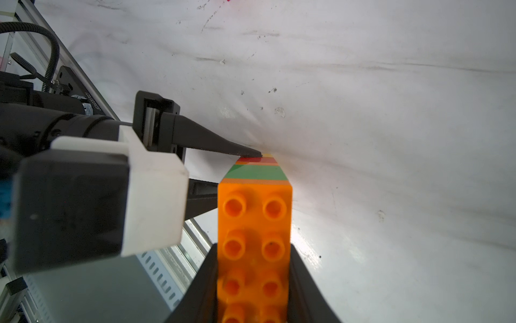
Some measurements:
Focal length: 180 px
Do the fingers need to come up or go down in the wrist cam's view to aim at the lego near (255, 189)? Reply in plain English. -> To be aimed dead at the lego near (255, 189), I should move in my camera view up.
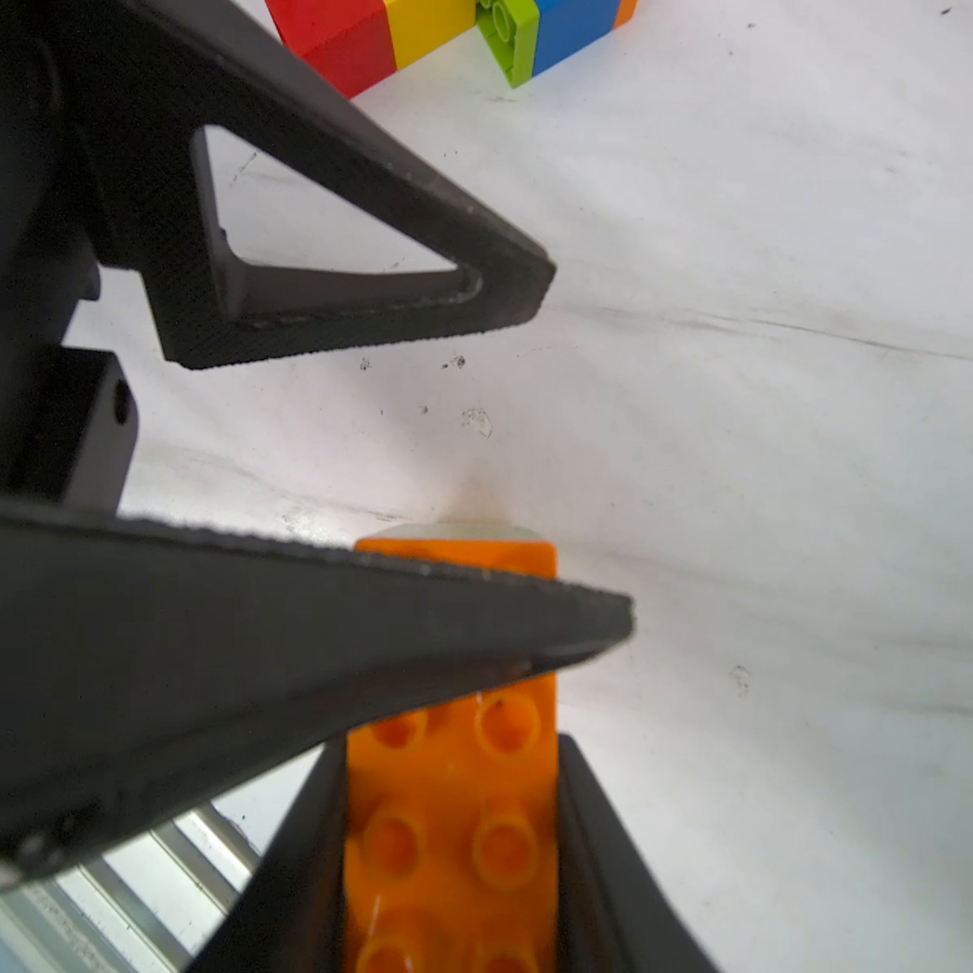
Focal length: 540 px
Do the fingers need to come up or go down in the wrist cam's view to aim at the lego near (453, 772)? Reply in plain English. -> To be aimed dead at the lego near (453, 772), I should move in my camera view up.
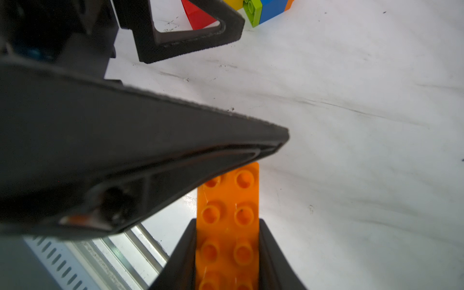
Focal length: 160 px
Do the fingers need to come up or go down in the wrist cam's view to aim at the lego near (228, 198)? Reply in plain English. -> To be aimed dead at the lego near (228, 198), I should move in my camera view up.
